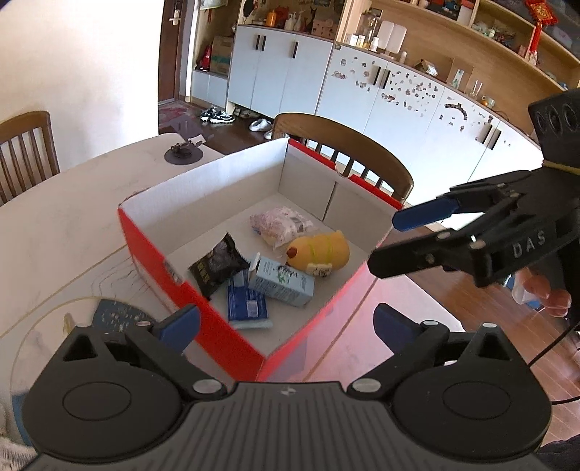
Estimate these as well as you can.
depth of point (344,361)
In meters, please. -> Point (344,361) sits about 0.290 m away.
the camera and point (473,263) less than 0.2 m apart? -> yes
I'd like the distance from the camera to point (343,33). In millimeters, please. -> Around 1495 mm.
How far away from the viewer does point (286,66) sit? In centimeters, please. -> About 184.6 cm from the camera.
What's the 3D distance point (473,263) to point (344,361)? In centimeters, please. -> It comes to 23.4 cm.
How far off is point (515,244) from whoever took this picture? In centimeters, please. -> Roughly 8.6 cm from the viewpoint.
